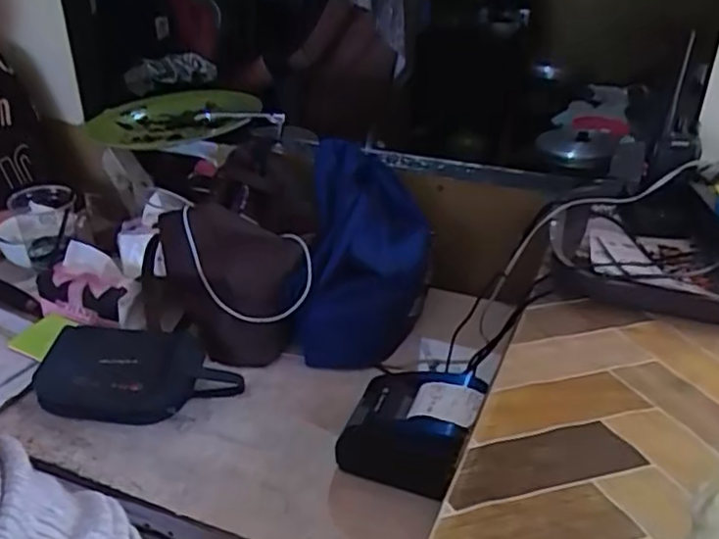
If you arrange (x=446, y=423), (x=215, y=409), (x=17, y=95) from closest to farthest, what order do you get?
(x=446, y=423) < (x=215, y=409) < (x=17, y=95)

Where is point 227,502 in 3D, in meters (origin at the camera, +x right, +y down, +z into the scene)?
(-0.138, 0.243, 0.688)

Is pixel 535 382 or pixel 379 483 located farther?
pixel 379 483

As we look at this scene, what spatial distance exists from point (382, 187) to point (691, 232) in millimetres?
375

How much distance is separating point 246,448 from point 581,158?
72.53 inches

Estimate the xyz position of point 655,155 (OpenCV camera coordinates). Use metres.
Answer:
(0.332, -0.128, 0.738)

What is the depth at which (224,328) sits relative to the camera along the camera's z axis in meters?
0.83

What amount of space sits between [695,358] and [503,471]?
248mm

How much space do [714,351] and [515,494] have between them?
28.0 centimetres

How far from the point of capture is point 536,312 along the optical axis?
0.67m

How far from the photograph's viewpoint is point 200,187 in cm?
117.1

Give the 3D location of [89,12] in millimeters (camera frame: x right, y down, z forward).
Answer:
(-455, -434, 1111)

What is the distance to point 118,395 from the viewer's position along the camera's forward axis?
30.52 inches

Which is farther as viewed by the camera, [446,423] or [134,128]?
[134,128]

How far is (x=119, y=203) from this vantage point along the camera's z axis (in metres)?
1.09

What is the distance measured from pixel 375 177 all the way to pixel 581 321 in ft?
1.15

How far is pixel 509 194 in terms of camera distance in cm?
95.8

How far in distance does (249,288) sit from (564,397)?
41.7cm

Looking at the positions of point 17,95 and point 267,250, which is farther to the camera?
point 17,95

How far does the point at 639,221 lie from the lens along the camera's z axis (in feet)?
2.50

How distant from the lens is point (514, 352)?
60.6 cm

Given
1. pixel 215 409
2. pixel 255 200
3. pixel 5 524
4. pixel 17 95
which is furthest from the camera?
pixel 17 95

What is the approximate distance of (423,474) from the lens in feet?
2.20
